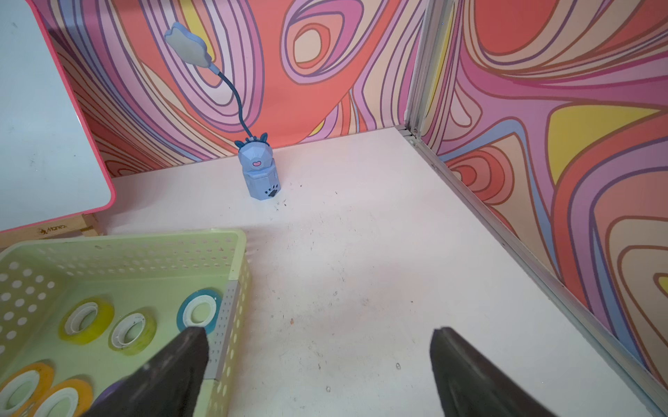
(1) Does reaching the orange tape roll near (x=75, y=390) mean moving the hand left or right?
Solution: Left
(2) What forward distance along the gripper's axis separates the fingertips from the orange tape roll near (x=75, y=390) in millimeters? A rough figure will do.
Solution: Roughly 77 millimeters
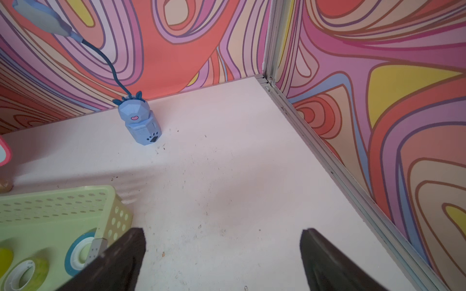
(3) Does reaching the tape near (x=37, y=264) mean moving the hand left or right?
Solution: Left
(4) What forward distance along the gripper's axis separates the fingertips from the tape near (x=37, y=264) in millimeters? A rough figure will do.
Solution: Roughly 76 millimeters
